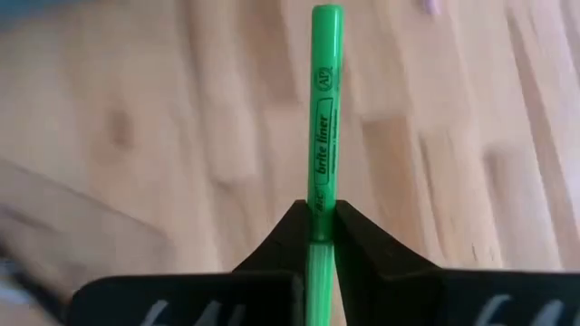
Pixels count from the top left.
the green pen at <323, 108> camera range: 9.2cm.
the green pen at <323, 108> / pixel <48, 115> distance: 26.5cm.
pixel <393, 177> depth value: 23.6cm.
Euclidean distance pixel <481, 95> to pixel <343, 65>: 11.6cm.
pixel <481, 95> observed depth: 23.9cm.
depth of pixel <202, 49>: 24.2cm.
